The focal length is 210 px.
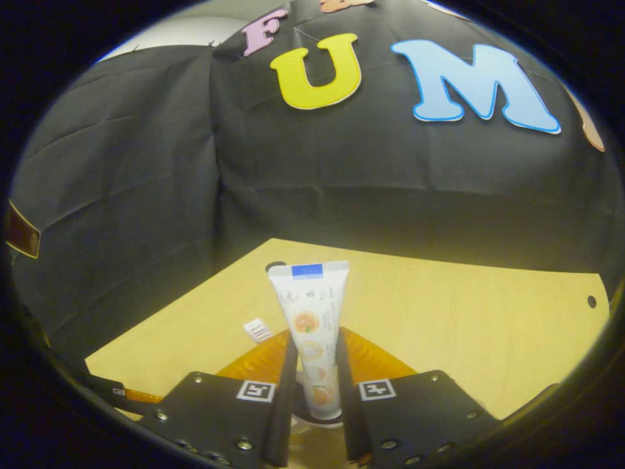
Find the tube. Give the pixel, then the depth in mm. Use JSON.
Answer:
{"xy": [312, 332], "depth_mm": 108}

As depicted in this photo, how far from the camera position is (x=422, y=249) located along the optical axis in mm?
493

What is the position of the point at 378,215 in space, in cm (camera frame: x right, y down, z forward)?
(17.6, -5.9, 53.6)

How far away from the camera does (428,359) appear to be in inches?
8.31

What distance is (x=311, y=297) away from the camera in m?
0.103

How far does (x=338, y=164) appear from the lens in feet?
1.798

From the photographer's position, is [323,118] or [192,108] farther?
[192,108]

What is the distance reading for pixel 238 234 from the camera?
94.2cm

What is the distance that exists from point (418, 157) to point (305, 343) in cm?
48.3

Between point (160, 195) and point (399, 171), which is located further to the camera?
point (160, 195)

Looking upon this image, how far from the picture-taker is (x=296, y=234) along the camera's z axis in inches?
29.35

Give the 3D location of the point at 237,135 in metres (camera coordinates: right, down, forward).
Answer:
(-0.311, -0.468, 0.738)

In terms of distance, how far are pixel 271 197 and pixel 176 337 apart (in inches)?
23.78

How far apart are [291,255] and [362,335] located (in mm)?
343

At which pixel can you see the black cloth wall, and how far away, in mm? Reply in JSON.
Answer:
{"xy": [356, 183], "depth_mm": 539}

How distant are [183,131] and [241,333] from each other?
3.042 ft

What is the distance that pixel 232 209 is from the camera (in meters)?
0.919

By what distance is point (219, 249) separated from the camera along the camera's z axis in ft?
3.091

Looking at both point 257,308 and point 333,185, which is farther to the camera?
point 333,185
